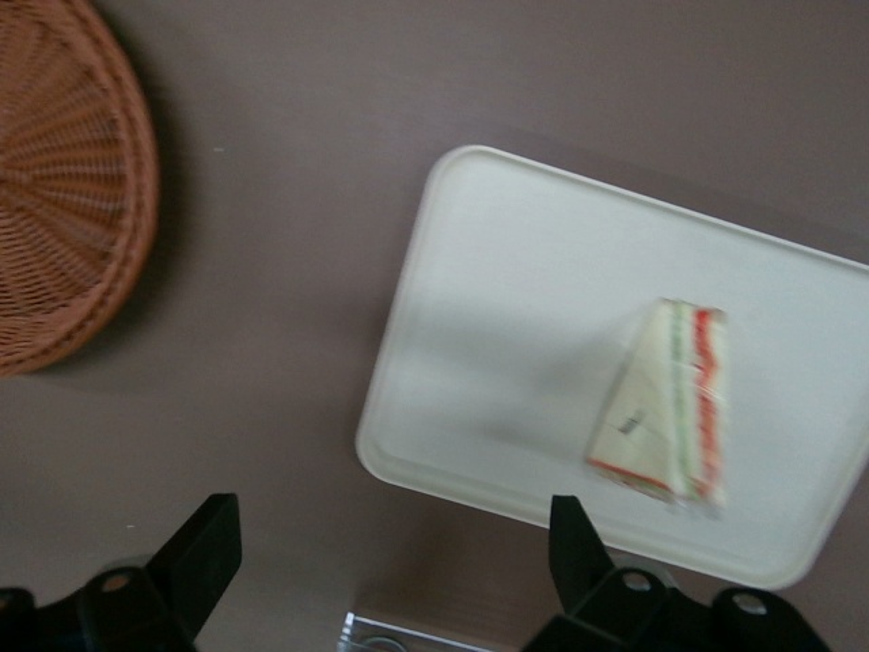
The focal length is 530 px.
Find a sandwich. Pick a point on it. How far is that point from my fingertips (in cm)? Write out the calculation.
Where the fingertips would meet: pixel (399, 501), depth ≈ 16.3 cm
Sandwich: pixel (667, 406), depth ≈ 39.8 cm
Forward = object depth - fingertip depth = 39.8 - 16.3 = 23.5 cm
Right of the fingertips ≈ 18.6 cm
Down from the fingertips ≈ 0.4 cm
Distance = √(forward² + right² + down²) = √(23.5² + 18.6² + 0.4²) = 30.0 cm
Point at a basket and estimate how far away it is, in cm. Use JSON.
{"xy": [68, 204], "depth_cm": 38.3}
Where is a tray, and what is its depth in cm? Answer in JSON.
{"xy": [501, 272], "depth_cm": 39.0}
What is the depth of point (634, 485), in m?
0.42
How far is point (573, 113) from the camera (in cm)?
36.6
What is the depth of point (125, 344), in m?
0.41
